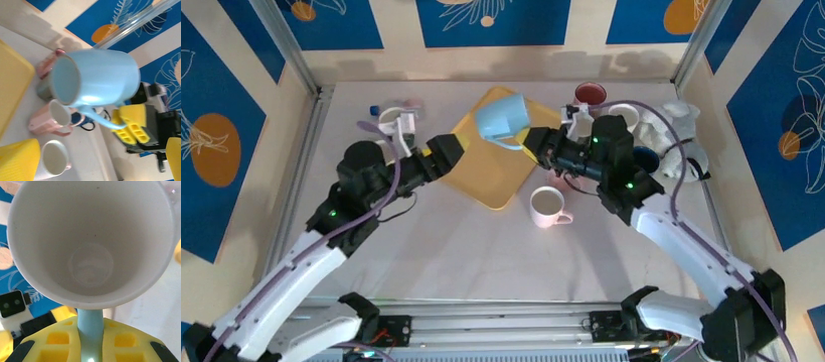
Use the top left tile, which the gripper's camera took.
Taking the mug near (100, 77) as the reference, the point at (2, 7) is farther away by 35.5 cm.
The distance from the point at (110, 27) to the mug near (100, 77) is 71.2 cm.
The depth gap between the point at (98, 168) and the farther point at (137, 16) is 14.6 cm.
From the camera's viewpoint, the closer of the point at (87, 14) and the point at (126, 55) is the point at (126, 55).
